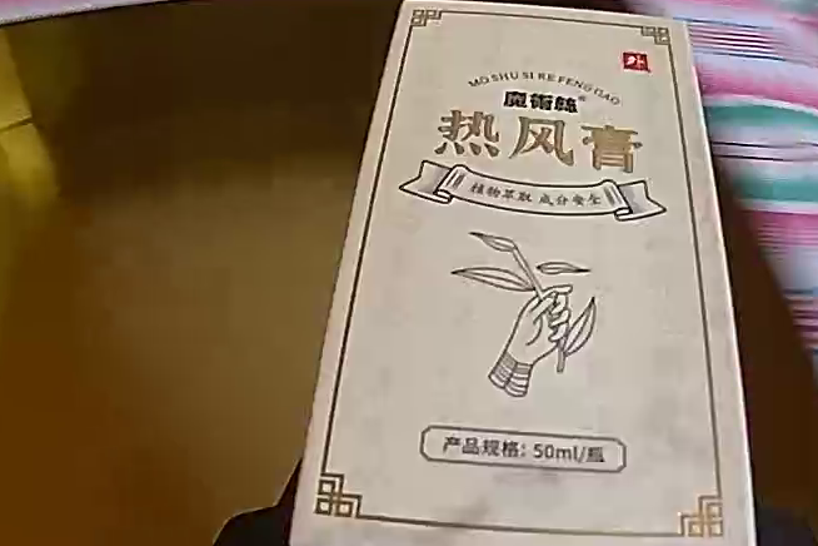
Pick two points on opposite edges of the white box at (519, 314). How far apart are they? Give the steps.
Physical span ≈ 5.1 cm
Endpoints: (334, 300), (733, 331)
Span in pixels = √((733 - 334)² + (331 - 300)²) = 400 px
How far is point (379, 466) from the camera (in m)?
0.083
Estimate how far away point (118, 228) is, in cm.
25.4
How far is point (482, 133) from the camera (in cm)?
11.4
